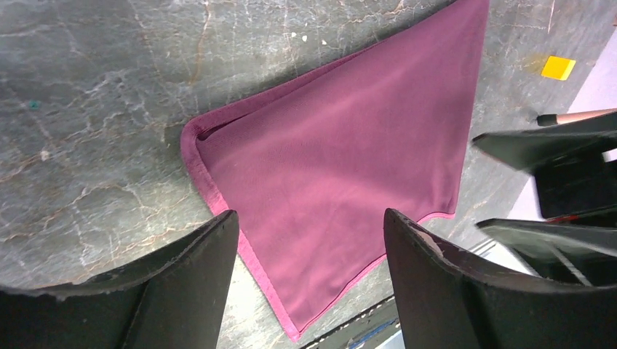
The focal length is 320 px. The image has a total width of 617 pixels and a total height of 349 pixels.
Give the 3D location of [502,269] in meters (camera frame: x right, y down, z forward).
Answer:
(0.048, 0.024, 0.079)

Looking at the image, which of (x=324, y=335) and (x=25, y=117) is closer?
(x=25, y=117)

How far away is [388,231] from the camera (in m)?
0.14

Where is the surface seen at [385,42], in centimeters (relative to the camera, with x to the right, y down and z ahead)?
(4.6, -8.4, 19.7)

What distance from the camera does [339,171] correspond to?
0.23m

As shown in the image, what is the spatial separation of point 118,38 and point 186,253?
0.08 m

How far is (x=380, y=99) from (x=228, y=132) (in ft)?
0.38

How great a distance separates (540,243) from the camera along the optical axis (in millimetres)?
198

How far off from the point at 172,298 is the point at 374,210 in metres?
0.23

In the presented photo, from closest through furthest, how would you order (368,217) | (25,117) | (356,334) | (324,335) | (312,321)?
1. (25,117)
2. (368,217)
3. (312,321)
4. (324,335)
5. (356,334)

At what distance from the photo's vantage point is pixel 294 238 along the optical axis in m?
0.23

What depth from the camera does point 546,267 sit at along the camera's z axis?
219mm

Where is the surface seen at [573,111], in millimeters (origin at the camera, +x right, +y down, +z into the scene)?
(531, -130, 635)

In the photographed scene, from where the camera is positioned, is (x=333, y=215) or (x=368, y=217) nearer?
(x=333, y=215)

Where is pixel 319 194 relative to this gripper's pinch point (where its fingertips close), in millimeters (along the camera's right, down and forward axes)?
(6, -5, 76)

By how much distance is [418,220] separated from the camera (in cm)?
35.6

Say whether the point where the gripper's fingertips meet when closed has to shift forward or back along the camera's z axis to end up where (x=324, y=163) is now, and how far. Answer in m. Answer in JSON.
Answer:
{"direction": "forward", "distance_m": 0.065}

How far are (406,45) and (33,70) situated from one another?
7.59 inches

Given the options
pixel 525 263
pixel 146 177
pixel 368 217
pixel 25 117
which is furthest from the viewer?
pixel 368 217

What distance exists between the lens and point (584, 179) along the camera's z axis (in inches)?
9.11

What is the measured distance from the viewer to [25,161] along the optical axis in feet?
0.36

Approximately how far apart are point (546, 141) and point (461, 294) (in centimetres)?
20.8

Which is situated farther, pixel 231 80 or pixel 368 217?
pixel 368 217

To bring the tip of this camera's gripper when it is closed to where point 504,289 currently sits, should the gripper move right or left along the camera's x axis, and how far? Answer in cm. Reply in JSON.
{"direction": "right", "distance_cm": 3.6}

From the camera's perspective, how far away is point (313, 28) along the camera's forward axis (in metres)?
0.16

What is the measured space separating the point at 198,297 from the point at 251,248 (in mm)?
111

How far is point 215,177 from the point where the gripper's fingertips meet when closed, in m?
0.05
